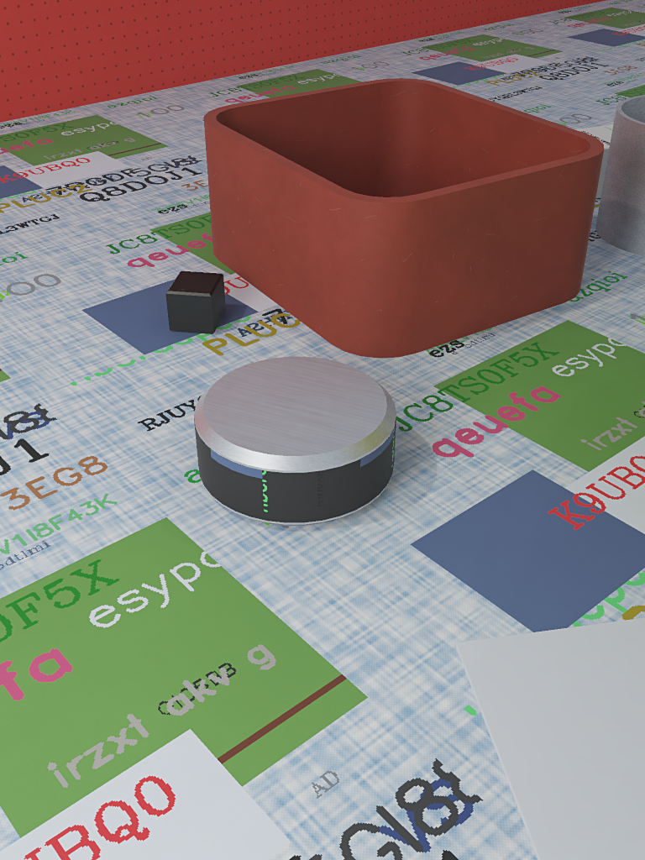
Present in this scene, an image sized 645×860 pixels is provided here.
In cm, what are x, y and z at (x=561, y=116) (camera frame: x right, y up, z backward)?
(22.0, 28.8, -85.8)

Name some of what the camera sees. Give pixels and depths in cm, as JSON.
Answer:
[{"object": "block", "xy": [196, 302], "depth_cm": 50.3}, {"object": "bin", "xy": [407, 244], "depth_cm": 45.8}]

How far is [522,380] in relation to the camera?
474 mm

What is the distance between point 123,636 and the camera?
33.0 centimetres

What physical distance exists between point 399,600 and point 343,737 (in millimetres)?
64

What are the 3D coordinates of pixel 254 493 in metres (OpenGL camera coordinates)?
(-0.027, -0.025, -0.369)

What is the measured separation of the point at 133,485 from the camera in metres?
0.40

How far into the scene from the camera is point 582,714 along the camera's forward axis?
0.30m

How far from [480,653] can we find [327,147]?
1.350 feet

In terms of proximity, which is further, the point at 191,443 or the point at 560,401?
the point at 560,401

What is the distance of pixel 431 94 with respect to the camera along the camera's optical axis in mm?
625

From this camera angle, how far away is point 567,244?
1.711 ft

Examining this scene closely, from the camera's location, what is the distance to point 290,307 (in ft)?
1.74

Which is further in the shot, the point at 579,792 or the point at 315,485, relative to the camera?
the point at 315,485

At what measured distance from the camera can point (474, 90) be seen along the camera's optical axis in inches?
36.74

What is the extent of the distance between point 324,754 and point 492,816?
0.175 feet

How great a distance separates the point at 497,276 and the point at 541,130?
0.11 metres

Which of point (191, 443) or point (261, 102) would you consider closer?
point (191, 443)
